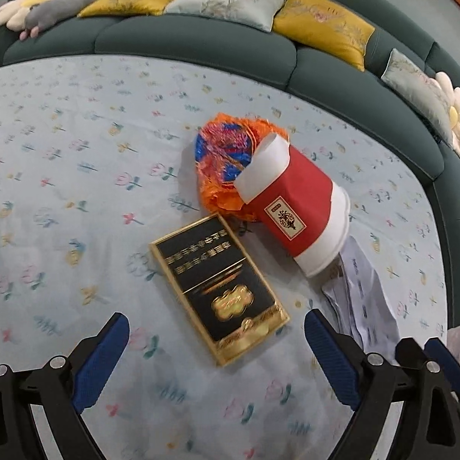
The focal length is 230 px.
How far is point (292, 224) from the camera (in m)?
0.143
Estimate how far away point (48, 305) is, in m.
0.129
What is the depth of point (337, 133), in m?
0.268
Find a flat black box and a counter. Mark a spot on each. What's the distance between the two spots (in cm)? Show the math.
Flat black box: at (220, 288), depth ~ 14.5 cm
Counter: at (25, 182), depth ~ 16.1 cm
Gap in the image plane ~ 20.3 cm
Depth gap = 16.1 - 14.5 = 1.6 cm
Straight-line distance = sqrt(gap in the image plane**2 + depth gap**2) = sqrt(20.3**2 + 1.6**2) = 20.4 cm
